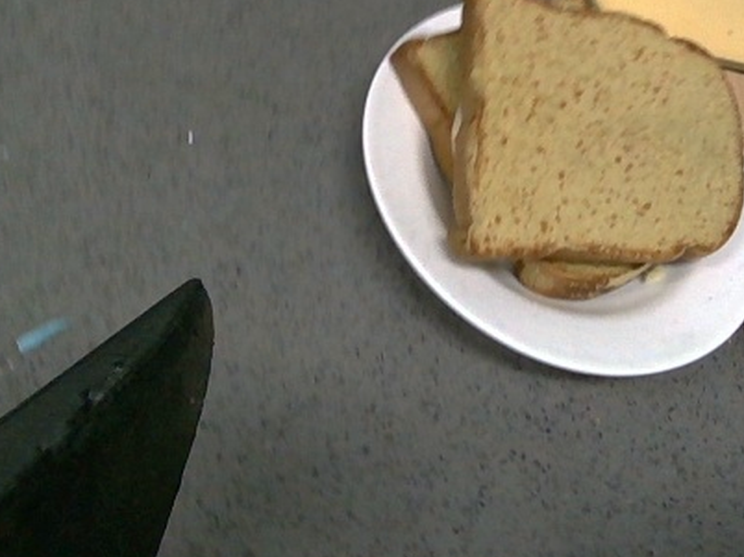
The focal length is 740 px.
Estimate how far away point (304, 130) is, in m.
0.344
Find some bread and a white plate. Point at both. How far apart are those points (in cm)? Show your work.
Bread: at (598, 152), depth ≈ 30.9 cm
White plate: at (656, 324), depth ≈ 31.2 cm
Gap across the image ≈ 7.7 cm
Depth gap = 31.2 - 30.9 = 0.3 cm
Straight-line distance = √(gap across the image² + depth gap²) = √(7.7² + 0.3²) = 7.7 cm
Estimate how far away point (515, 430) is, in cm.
29.3
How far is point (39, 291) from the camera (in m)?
0.268
